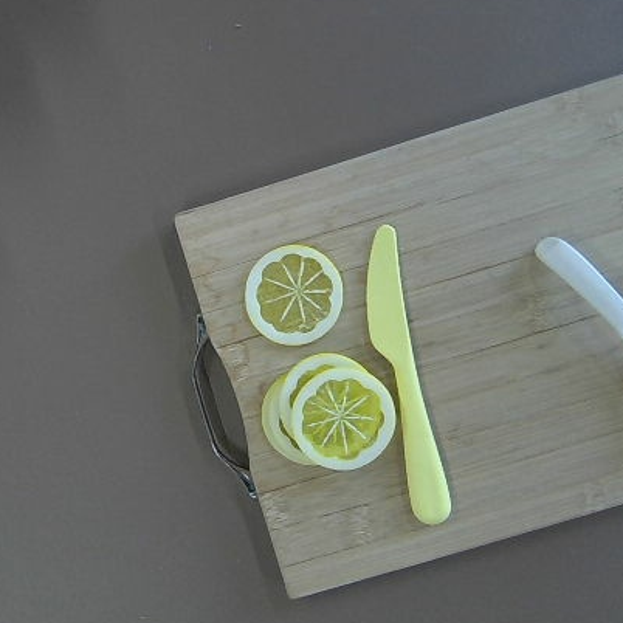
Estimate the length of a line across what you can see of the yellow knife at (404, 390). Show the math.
Actual size ~ 16.8 cm
Endpoints: (373, 241), (432, 524)
Size in the image = sqrt((432 - 373)**2 + (524 - 241)**2) = 289 px
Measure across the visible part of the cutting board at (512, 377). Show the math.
Actual size ~ 24.0 cm
Endpoints: (438, 132), (556, 522)
Size in the image = sqrt((556 - 438)**2 + (522 - 132)**2) = 407 px
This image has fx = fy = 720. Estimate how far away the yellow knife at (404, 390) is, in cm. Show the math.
Depth = focal length * actual size / size in the image = 720 * 16.8 / 289 = 41.9 cm
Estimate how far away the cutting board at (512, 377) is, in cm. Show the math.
Depth = focal length * actual size / size in the image = 720 * 24.0 / 407 = 42.5 cm
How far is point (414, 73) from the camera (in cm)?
45.0
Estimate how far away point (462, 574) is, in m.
0.43
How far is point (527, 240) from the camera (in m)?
0.43
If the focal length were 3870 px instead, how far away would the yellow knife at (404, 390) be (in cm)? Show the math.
Depth = focal length * actual size / size in the image = 3870 * 16.8 / 289 = 225.0 cm
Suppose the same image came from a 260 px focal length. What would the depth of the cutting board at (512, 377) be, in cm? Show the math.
Depth = focal length * actual size / size in the image = 260 * 24.0 / 407 = 15.3 cm
